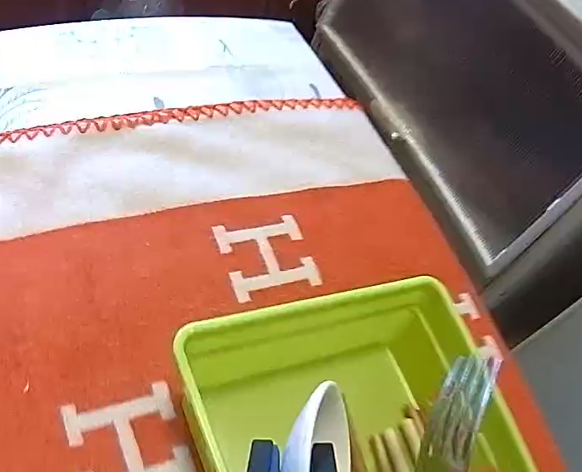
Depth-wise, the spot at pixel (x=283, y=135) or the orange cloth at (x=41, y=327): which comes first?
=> the orange cloth at (x=41, y=327)
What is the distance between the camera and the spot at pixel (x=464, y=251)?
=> 68.7 centimeters
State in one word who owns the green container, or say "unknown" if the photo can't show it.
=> Unknown
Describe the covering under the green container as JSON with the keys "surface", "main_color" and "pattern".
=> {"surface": "cloth", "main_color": "orange-red", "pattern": "white H shapes"}
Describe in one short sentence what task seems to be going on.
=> The gripper seems to be placing a white spoon-like utensil into a green container or picking it up from there.
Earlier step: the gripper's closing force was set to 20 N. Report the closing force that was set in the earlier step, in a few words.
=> It was 20 N.
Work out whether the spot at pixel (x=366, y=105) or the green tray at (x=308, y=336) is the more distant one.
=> the spot at pixel (x=366, y=105)
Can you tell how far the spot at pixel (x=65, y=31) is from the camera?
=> 33.2 centimeters
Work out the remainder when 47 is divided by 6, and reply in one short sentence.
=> The remainder is 5.
